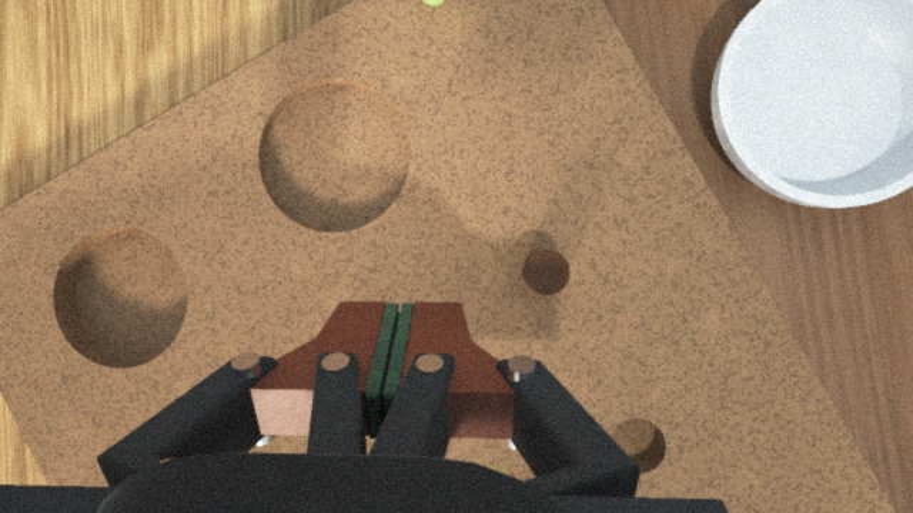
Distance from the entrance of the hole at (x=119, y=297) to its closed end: 0.8 centimetres
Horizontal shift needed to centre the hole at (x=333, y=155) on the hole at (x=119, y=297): 7.2 centimetres
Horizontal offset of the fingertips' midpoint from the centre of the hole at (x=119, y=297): 8.5 centimetres
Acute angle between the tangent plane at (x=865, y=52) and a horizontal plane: 0°
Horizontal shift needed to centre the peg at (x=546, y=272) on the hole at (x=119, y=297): 11.7 centimetres
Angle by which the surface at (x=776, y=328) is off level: 0°
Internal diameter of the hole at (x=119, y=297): 3.9 centimetres
